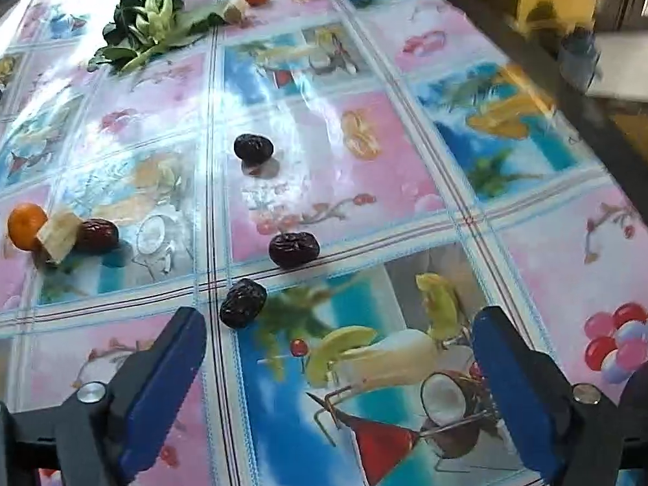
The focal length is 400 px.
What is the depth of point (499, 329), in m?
0.096
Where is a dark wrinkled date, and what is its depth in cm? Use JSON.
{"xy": [243, 301], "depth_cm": 18.9}
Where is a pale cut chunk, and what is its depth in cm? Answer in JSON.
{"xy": [57, 235], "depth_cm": 22.1}
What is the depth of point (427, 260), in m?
0.208
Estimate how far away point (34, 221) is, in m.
0.231
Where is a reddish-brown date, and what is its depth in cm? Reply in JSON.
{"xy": [99, 235], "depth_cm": 22.8}
